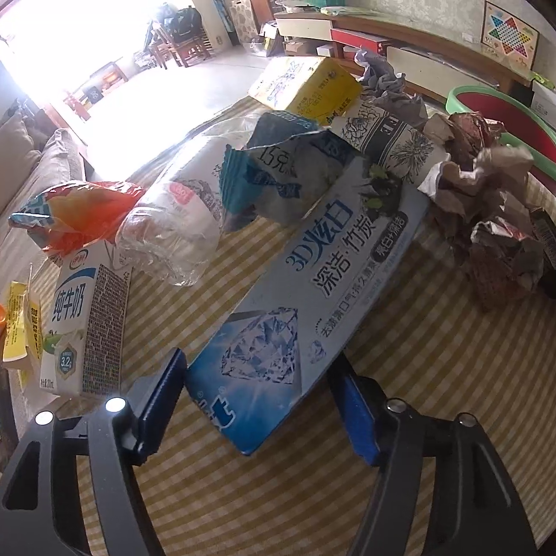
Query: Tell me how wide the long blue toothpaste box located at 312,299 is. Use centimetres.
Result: 4.4 centimetres
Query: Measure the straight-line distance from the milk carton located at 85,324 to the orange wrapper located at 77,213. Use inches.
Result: 3.6 inches
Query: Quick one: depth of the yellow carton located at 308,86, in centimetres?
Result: 13.1 centimetres
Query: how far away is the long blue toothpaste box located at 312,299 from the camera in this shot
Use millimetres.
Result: 102 millimetres
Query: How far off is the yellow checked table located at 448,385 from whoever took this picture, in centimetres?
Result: 10.3 centimetres
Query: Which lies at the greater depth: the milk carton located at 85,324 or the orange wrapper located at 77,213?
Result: the orange wrapper
